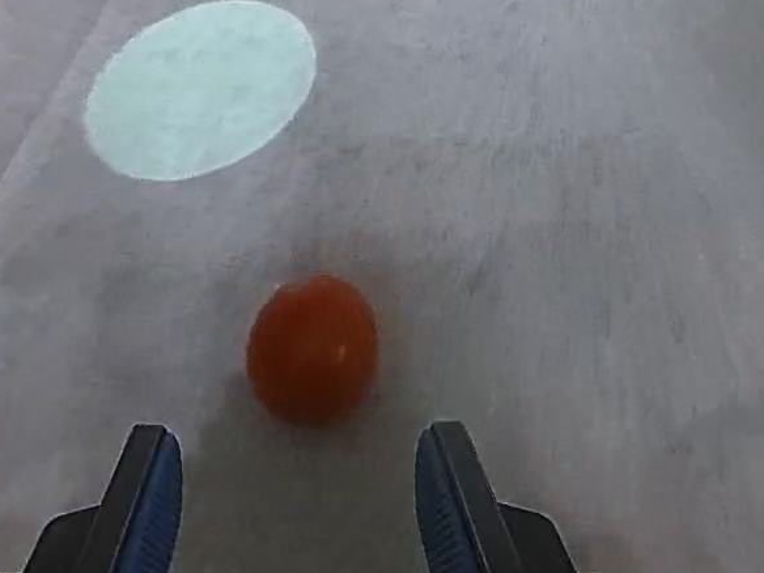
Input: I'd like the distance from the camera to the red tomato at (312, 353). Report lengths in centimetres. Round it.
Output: The red tomato at (312, 353) sits about 15 centimetres away.
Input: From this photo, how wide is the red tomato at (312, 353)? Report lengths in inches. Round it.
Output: Best guess: 1 inch.
